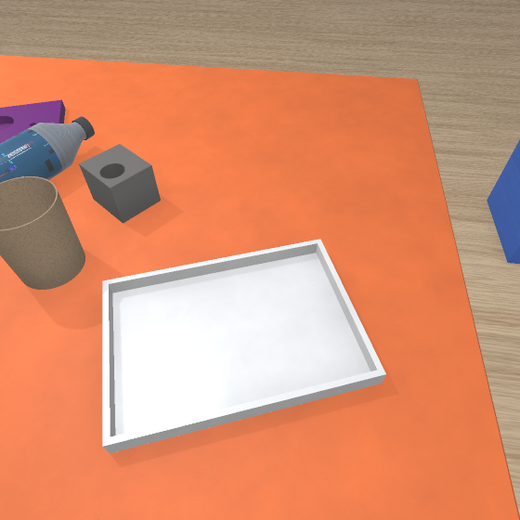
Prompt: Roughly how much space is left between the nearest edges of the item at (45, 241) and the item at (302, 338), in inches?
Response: 1.8 inches

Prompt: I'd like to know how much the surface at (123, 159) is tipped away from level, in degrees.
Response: 1 degree

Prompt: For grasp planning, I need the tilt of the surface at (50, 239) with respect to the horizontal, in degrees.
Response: 88 degrees

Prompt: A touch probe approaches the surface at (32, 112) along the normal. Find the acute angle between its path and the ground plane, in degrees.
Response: 90 degrees

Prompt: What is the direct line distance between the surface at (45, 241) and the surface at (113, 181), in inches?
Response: 4.4 inches

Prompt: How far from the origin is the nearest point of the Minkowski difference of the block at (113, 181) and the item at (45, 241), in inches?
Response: 2.1 inches

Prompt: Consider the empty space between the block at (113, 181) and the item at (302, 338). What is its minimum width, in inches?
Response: 4.0 inches

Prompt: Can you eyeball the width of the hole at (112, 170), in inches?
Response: 1.1 inches

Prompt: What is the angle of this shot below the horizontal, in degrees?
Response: 49 degrees

